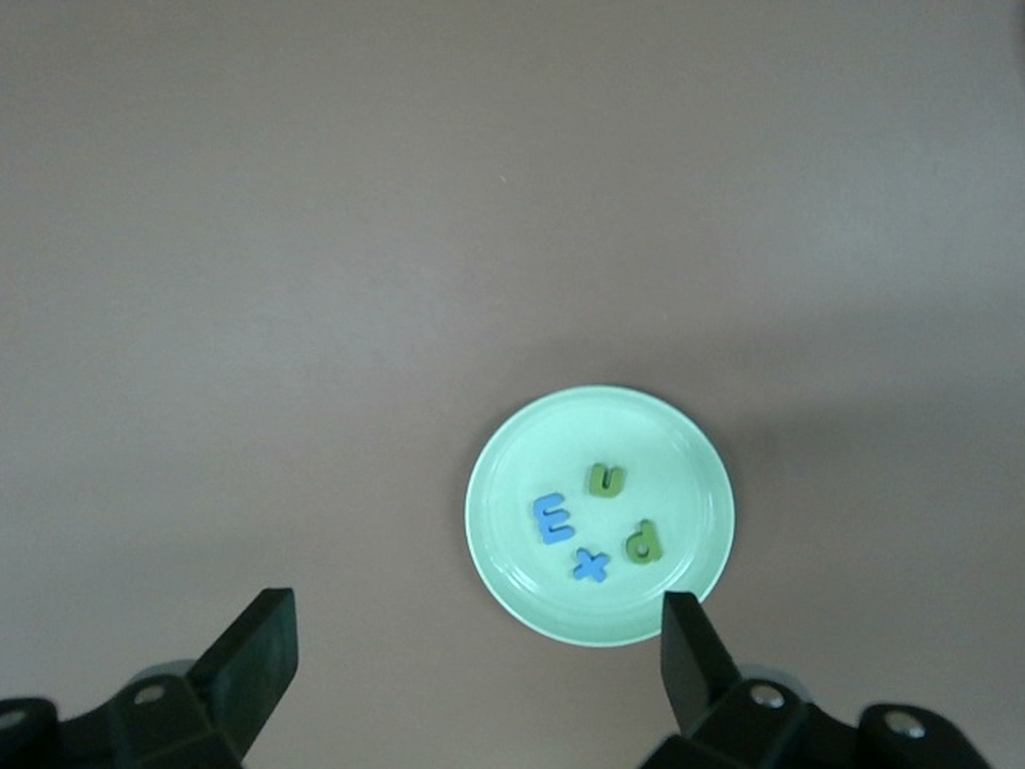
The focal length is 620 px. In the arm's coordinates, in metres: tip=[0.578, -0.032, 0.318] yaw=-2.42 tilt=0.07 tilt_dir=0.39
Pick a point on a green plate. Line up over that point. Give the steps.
Green plate: at (578, 543)
Spot straight below the gripper: (534, 444)
Gap right in the picture ≈ 0.033 m
Gap up in the picture ≈ -0.080 m
Picture right, in the arm's axes = (cos(yaw), sin(yaw)) = (cos(-2.42), sin(-2.42)) = (-0.751, -0.661)
Picture up, in the arm's axes = (-sin(yaw), cos(yaw)) = (0.661, -0.751)
Move = gap right * picture right + gap up * picture up = 0.033 * (-0.751, -0.661) + (-0.080) * (0.661, -0.751) = (-0.078, 0.038) m
Goal = tip + move = (0.578, -0.032) + (-0.078, 0.038) = (0.500, 0.006) m
Distance to move = sqrt((-0.078)^2 + 0.038^2) = 0.087 m
Lined up to begin with (within 0.02 m)? 0.087 >= 0.02, so no
